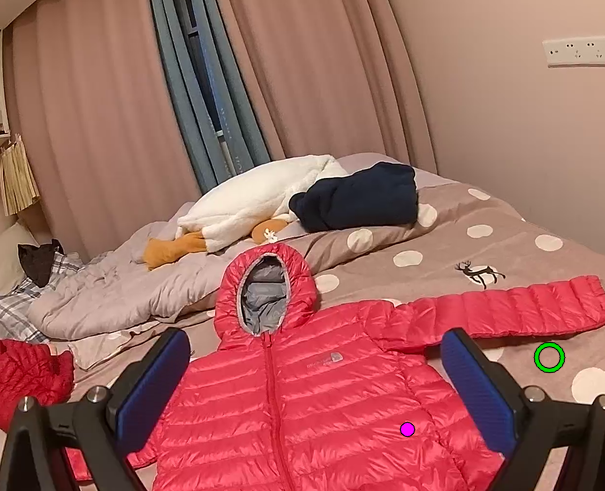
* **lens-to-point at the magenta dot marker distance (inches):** 9.8
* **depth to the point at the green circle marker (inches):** 10.6
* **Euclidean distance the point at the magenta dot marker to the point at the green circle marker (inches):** 8.7
